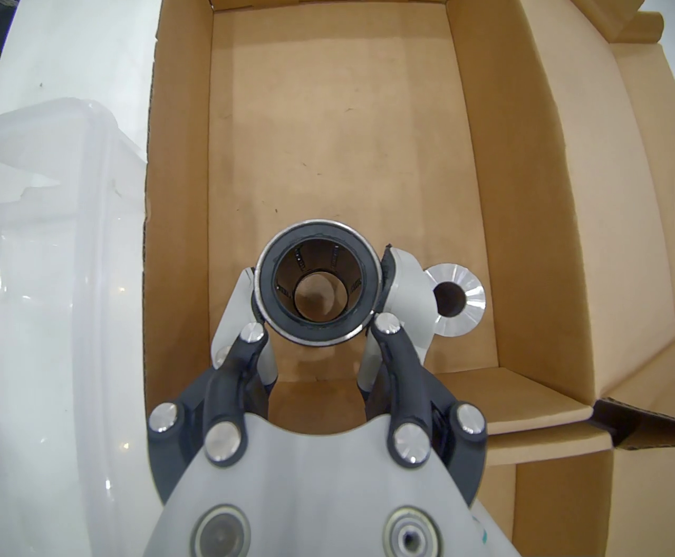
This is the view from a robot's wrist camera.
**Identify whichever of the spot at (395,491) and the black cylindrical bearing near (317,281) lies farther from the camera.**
The black cylindrical bearing near (317,281) is farther.

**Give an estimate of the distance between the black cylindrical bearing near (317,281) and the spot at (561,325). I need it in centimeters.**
They're about 14.5 centimeters apart.

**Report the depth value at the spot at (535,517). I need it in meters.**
Around 0.146 meters.

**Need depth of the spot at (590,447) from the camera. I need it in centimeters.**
The depth is 10.5 centimeters.

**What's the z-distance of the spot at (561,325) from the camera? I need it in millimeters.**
About 126 millimeters from the camera.

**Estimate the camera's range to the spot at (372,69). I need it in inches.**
The depth is 7.7 inches.

